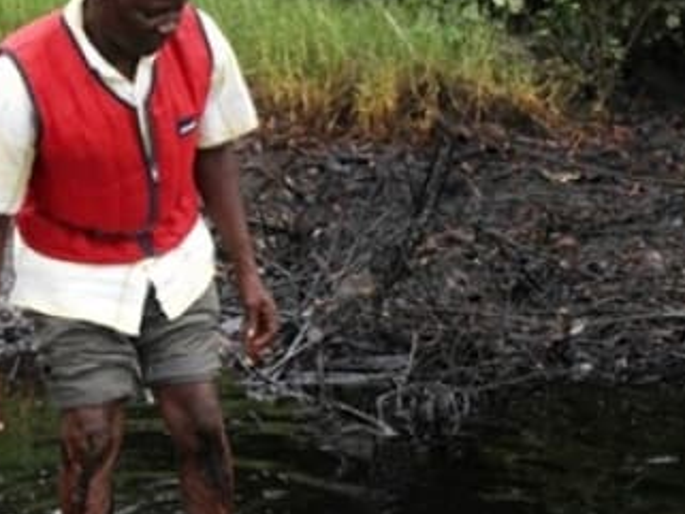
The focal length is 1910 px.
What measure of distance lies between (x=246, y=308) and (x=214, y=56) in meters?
0.75

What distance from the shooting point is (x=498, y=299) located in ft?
26.3

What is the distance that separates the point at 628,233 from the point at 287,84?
2.18m

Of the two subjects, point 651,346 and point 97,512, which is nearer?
point 97,512

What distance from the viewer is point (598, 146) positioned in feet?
35.4

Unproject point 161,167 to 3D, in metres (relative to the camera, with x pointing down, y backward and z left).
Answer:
(-0.21, -4.63, 0.43)

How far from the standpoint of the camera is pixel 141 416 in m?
6.79

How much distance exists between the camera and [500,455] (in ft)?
20.6

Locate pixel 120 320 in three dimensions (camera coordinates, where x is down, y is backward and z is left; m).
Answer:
(0.16, -4.70, 0.54)

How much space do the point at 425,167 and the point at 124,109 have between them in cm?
521

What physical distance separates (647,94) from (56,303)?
328 inches

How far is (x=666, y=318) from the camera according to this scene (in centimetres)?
767

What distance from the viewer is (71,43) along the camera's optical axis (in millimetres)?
4426

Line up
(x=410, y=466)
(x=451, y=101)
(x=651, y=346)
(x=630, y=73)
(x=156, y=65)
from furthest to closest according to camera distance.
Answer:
1. (x=630, y=73)
2. (x=451, y=101)
3. (x=651, y=346)
4. (x=410, y=466)
5. (x=156, y=65)

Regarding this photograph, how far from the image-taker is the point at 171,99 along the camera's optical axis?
15.0ft

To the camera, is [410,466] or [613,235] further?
[613,235]

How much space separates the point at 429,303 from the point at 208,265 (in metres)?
2.79

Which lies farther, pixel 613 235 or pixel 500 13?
pixel 500 13

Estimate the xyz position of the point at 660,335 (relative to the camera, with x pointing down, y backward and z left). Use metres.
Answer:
(0.32, -7.62, -1.28)

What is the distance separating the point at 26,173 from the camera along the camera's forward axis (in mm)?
4405

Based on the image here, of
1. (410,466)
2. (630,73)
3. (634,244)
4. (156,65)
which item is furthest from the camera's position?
(630,73)

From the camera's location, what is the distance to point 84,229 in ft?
15.2

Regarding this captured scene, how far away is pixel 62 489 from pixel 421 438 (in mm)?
1859
